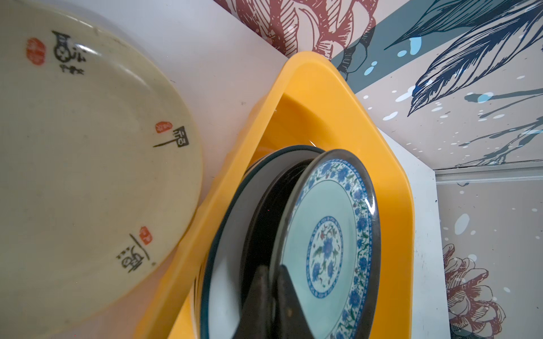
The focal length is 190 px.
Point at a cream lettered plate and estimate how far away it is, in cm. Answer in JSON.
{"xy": [100, 153], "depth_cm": 11.7}
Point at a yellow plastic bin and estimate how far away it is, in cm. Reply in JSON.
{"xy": [310, 111], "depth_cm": 19.4}
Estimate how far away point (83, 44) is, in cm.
11.1
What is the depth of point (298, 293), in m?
0.122
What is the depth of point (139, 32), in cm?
14.0
